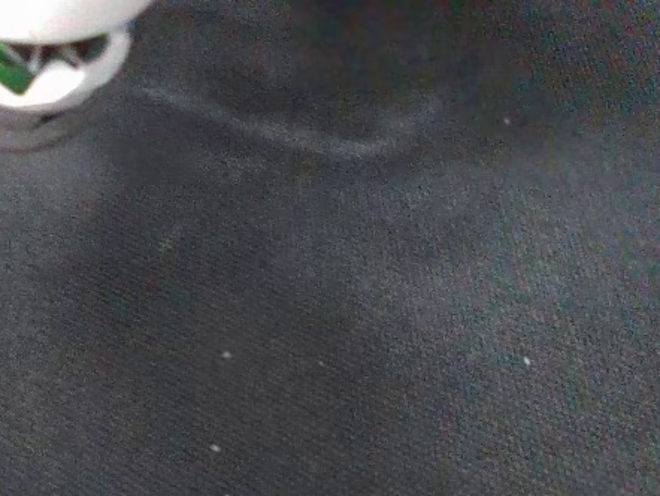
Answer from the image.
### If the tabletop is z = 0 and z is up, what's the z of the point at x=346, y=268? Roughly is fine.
0 mm

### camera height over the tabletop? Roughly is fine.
99 mm

